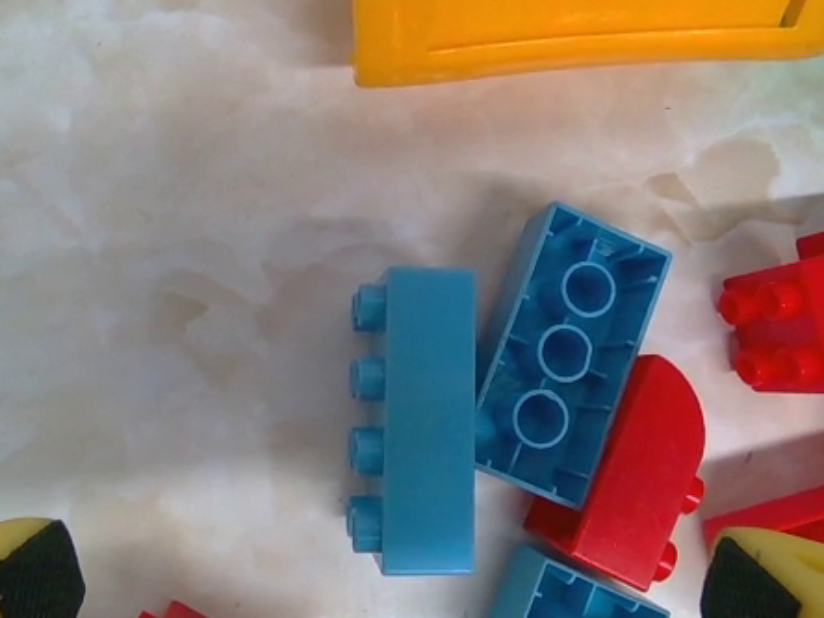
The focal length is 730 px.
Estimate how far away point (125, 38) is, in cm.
18.5
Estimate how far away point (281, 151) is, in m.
0.186
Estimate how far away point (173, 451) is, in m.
0.174
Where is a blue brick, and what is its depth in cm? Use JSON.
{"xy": [418, 420], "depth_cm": 15.0}
